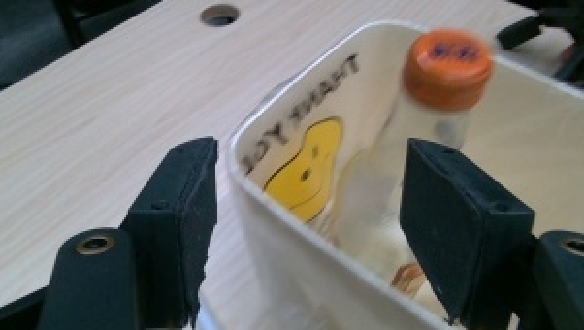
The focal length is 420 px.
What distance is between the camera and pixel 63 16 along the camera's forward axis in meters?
1.089

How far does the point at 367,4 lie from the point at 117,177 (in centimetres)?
36.4

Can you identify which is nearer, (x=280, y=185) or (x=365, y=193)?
(x=365, y=193)

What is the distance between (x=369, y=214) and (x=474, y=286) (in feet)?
0.371

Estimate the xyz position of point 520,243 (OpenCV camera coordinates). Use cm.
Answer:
(4.0, 1.4, 7.5)

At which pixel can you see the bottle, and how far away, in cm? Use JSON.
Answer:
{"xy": [423, 119], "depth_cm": 15.0}

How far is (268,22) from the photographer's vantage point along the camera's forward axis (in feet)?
1.654

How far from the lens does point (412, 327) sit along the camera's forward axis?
15.9cm

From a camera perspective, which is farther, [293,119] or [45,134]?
[45,134]

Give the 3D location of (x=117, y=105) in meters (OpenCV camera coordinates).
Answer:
(-0.179, -0.061, 0.421)

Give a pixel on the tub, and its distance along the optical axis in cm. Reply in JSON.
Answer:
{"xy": [330, 305], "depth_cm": 18.4}

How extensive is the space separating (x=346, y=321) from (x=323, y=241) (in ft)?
0.122

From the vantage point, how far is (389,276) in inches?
8.21

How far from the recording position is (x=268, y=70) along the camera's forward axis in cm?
45.1

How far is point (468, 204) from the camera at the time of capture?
7.8cm

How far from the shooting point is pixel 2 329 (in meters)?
0.060

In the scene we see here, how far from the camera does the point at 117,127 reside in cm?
40.3

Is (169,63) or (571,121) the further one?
(169,63)

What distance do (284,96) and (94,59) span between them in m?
0.336
